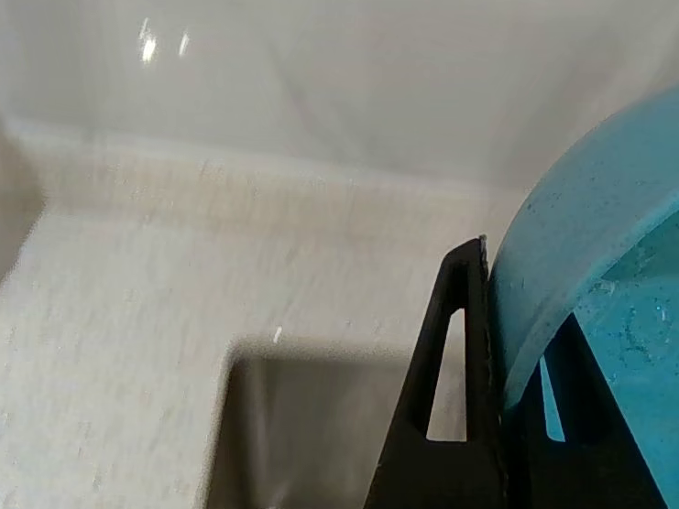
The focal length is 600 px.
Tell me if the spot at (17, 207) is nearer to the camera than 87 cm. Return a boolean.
True
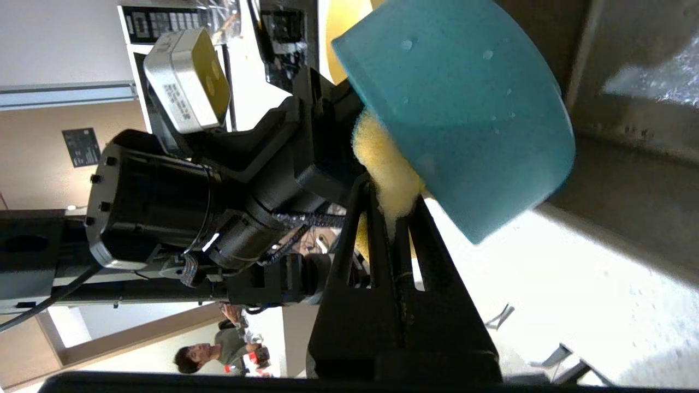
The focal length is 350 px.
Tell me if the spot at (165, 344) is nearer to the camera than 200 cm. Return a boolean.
False
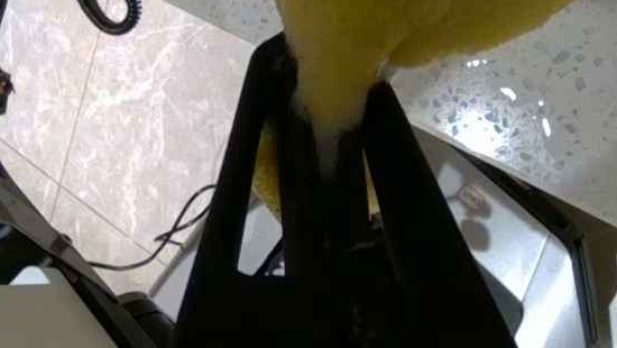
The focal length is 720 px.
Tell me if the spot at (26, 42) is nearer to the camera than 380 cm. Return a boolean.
True
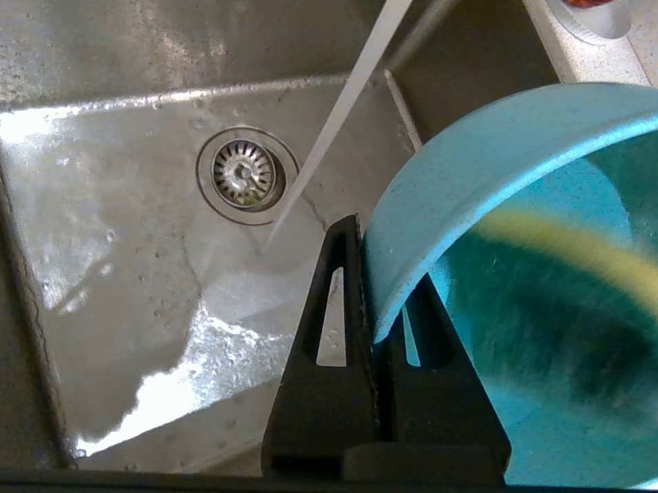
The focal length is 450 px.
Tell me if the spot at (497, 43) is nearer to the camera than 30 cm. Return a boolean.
False
